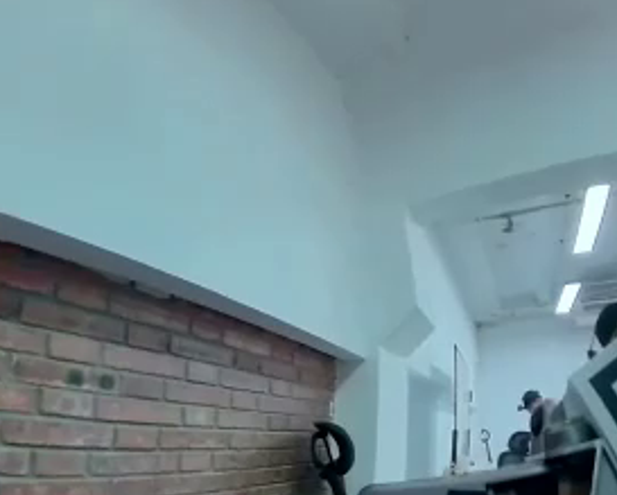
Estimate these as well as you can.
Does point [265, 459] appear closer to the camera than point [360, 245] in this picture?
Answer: Yes
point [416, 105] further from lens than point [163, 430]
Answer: Yes
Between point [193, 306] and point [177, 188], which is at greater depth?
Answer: point [193, 306]
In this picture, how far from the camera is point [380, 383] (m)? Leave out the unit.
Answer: 1.386
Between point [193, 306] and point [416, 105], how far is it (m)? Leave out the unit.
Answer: 1.693
